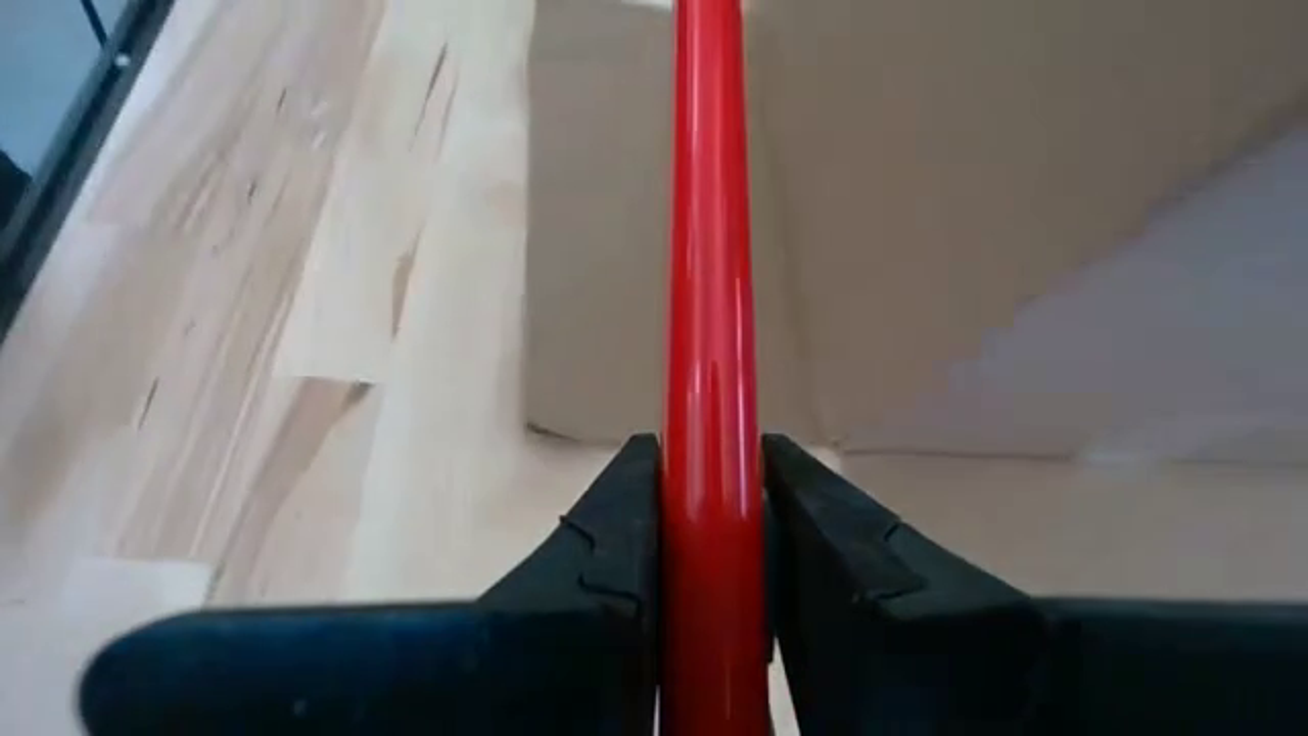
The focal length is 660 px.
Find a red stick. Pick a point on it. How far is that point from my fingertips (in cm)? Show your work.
Where the fingertips would meet: at (719, 482), depth ≈ 10.9 cm
Red stick: at (716, 657), depth ≈ 7.2 cm
Ahead = object depth - fingertip depth = 7.2 - 10.9 = -3.7 cm
Right of the fingertips ≈ -0.4 cm
Down from the fingertips ≈ 1.3 cm
Distance = √(ahead² + right² + down²) = √((-3.7)² + (-0.4)² + 1.3²) = 3.9 cm
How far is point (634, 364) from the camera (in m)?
0.278
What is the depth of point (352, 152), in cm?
29.9
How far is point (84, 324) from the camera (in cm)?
24.9
